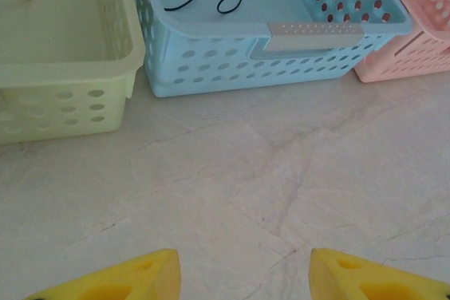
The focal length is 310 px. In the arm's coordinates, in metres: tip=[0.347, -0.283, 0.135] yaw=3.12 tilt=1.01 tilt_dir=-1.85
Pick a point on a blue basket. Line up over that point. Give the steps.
Blue basket: pixel (321, 10)
Going straight down, the gripper lands at: (172, 292)
Gap right in the image ≈ 0.122 m
Gap up in the image ≈ 0.267 m
Image right, in the arm's axes = (cos(yaw), sin(yaw)) = (cos(3.12), sin(3.12)) = (-1.000, 0.022)
Image up, in the arm's axes = (-sin(yaw), cos(yaw)) = (-0.022, -1.000)
Move = gap right × image right + gap up × image up = 0.122 × (-1.000, 0.022) + 0.267 × (-0.022, -1.000) = (-0.128, -0.264) m
New position = tip + move = (0.347, -0.283) + (-0.128, -0.264) = (0.219, -0.547) m
Length of the move = √((-0.128)² + (-0.264)²) = 0.293 m
Lined up already (within 0.02 m)? 0.293 ≥ 0.02, so no
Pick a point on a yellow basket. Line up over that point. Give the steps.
Yellow basket: pixel (68, 50)
Going straight down, the gripper lands at: (172, 292)
Gap right in the image ≈ -0.092 m
Gap up in the image ≈ 0.156 m
Image right, in the arm's axes = (cos(yaw), sin(yaw)) = (cos(3.12), sin(3.12)) = (-1.000, 0.022)
Image up, in the arm's axes = (-sin(yaw), cos(yaw)) = (-0.022, -1.000)
Move = gap right × image right + gap up × image up = -0.092 × (-1.000, 0.022) + 0.156 × (-0.022, -1.000) = (0.089, -0.158) m
New position = tip + move = (0.347, -0.283) + (0.089, -0.158) = (0.436, -0.441) m
Length of the move = √(0.089² + (-0.158)²) = 0.181 m
Lined up already (within 0.02 m)? 0.181 ≥ 0.02, so no
